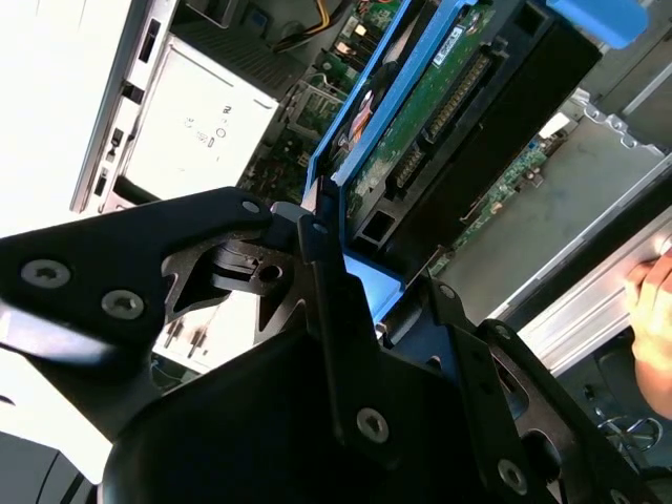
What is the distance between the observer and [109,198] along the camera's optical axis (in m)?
0.313

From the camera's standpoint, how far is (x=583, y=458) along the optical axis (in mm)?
89

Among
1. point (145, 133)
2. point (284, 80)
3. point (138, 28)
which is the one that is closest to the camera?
point (138, 28)

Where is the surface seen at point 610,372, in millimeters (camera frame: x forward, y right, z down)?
(743, 499, 220)

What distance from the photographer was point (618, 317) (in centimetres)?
54.6

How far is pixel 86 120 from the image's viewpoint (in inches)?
10.98

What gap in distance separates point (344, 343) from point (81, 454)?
45mm

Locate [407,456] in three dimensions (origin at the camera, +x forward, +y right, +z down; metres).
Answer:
(0.069, 0.012, 0.034)

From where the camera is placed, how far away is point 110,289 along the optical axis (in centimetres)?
7.0

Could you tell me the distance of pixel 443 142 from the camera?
4.41 inches

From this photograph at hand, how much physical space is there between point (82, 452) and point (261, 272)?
0.060 m

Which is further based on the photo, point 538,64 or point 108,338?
point 538,64

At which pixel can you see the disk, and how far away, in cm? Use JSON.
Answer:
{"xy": [441, 117], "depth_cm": 11.0}

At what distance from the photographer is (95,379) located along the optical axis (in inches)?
2.55

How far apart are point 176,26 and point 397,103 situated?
20.9cm

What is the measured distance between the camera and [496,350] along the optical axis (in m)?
0.117

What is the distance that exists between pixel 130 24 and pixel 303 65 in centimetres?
17.9

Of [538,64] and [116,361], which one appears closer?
[116,361]
